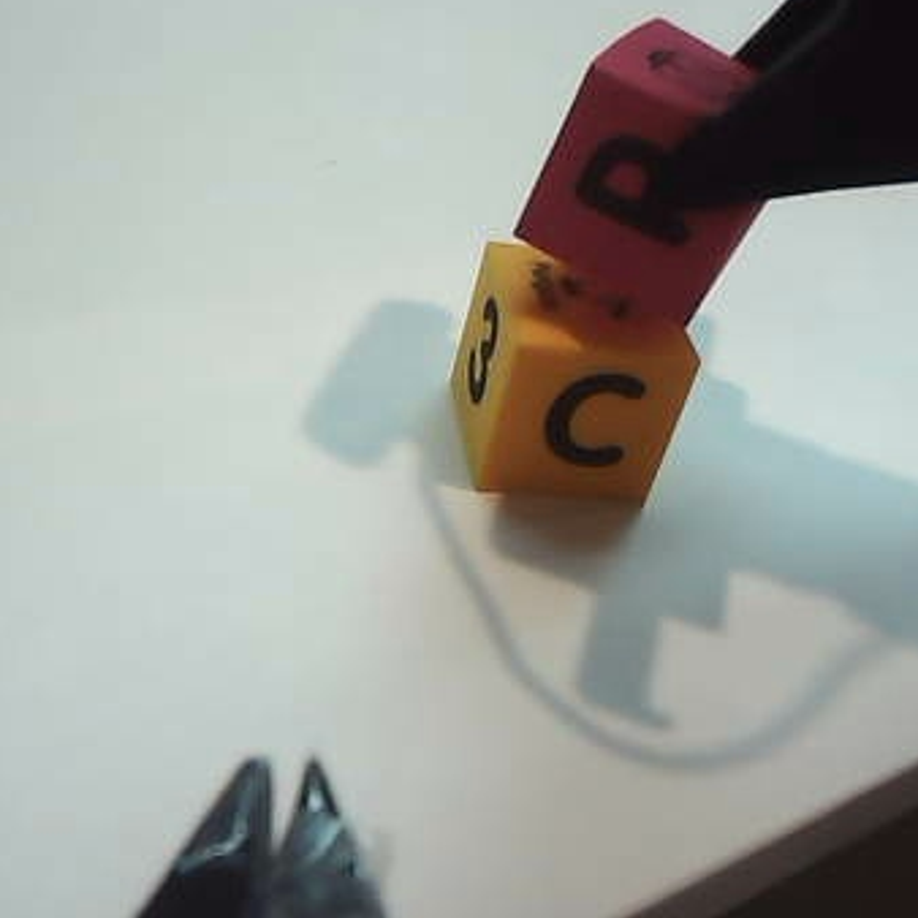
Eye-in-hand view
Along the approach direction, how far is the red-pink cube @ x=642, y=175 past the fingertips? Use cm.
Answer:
That'd be 21.4 cm.
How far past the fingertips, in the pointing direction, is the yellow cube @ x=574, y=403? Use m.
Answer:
Still 0.208 m.
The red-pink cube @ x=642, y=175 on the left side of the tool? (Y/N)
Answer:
N.
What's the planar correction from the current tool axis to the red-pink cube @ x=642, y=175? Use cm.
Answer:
The gripper should go 6.5 cm right and 3.6 cm down.
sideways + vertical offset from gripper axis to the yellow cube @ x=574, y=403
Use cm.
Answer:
The sideways and vertical offset from the gripper's axis to the yellow cube @ x=574, y=403 is 5.2 cm right and 9.8 cm down.
